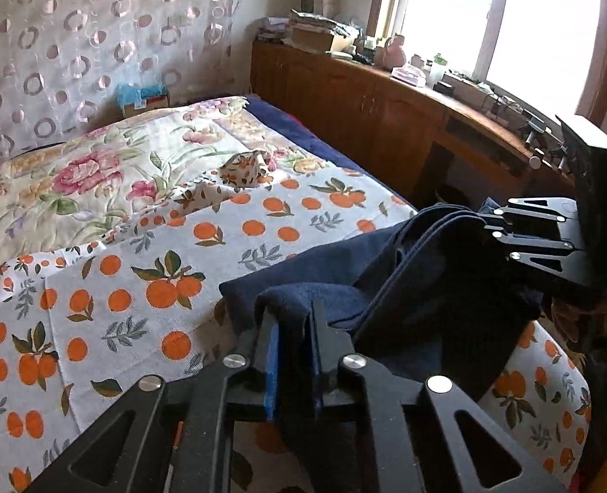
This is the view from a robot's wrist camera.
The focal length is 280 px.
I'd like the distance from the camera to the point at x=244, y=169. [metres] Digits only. 0.69
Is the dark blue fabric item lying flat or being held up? It is being held up, with parts of it gripped and draped over the bed.
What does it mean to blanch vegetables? Boil them briefly, then cool them in ice water.
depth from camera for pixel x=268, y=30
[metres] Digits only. 1.52
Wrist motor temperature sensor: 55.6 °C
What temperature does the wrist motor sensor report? 55.6 °C
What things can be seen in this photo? A bed with printed covers, a dark blue cloth item, black grippers, a wooden cabinet, a window and a patterned curtain are in view.
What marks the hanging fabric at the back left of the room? It has a pattern of rings and round dots.
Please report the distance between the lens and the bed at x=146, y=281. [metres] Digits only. 0.18
